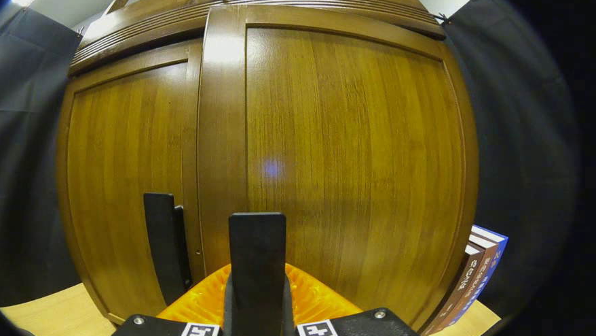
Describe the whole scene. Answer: A brown wooden cabinet with paneled doors fills most of the wide-angle view, with dark cloth hanging on both sides. Part of a gripper with orange and black pieces is in front of it at the bottom. A few books stand to the right on a pale wooden surface.
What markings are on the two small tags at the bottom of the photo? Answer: They have black and white blocky square patterns, like printed tracking markers.
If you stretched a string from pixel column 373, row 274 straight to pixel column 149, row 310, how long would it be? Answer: 322mm.
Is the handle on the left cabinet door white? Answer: No, the handle on the left door is black.
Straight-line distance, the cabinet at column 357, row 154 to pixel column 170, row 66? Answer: 223mm.
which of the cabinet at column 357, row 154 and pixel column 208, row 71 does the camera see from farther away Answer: The cabinet at column 357, row 154.
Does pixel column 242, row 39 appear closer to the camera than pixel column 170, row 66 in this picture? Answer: Yes.
